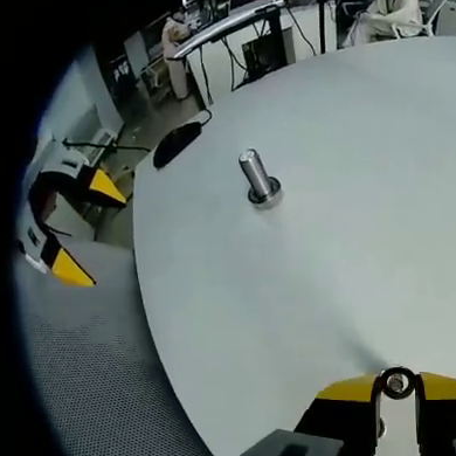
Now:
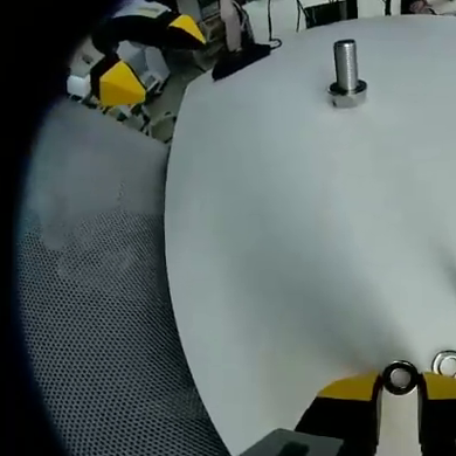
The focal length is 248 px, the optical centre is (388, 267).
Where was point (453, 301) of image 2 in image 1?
hidden
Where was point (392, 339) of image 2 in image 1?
hidden
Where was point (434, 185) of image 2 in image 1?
[343, 286]
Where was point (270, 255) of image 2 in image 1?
[234, 362]
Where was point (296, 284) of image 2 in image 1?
[257, 383]
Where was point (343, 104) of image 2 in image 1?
[263, 207]
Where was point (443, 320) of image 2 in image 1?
hidden
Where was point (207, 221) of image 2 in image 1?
[182, 334]
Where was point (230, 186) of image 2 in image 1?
[191, 302]
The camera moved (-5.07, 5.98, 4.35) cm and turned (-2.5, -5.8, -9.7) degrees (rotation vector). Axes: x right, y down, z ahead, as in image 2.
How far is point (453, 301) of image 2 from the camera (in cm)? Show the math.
Same point in image 1: hidden, so can't triangulate
Depth ≈ 13.8 cm
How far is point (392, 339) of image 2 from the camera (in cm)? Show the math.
Same point in image 1: hidden, so can't triangulate
Depth ≈ 13.0 cm
